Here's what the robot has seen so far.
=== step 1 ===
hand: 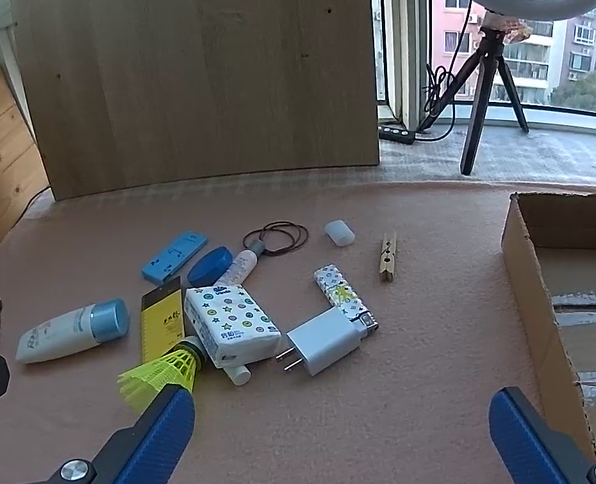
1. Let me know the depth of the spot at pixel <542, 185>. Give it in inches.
Roughly 15.9 in.
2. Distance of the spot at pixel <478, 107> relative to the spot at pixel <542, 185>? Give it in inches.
I get 4.7 in.
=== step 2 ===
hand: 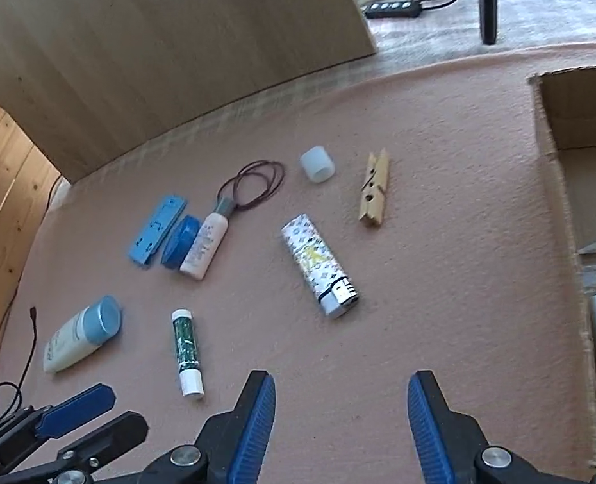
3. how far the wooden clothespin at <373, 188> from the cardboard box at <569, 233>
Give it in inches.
roughly 5.3 in
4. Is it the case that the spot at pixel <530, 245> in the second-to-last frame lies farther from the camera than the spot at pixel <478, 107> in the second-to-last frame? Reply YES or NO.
NO
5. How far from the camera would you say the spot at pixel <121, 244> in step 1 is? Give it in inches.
Roughly 17.2 in from the viewpoint.
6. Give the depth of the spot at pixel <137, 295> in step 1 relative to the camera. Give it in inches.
It's 14.4 in away.
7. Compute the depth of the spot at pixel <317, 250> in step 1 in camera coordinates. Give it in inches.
Around 14.7 in.
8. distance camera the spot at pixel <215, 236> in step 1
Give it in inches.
About 16.4 in from the camera.
